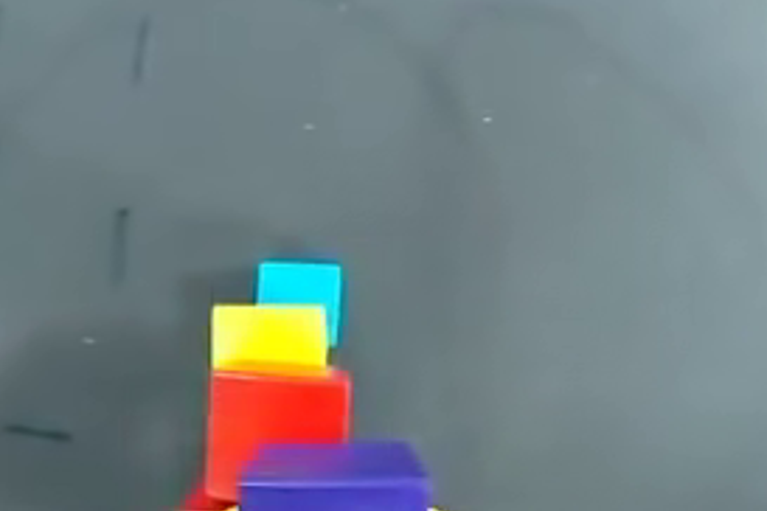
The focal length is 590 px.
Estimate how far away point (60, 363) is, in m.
0.242
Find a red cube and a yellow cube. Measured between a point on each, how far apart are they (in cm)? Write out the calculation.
Red cube: at (268, 405), depth ~ 12.8 cm
Yellow cube: at (251, 335), depth ~ 15.6 cm
Gap across the image ~ 1.5 cm
Depth gap = 15.6 - 12.8 = 2.8 cm
Distance = sqrt(gap across the image**2 + depth gap**2) = sqrt(1.5**2 + 2.8**2) = 3.2 cm
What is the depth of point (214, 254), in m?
0.245
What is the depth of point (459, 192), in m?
0.248
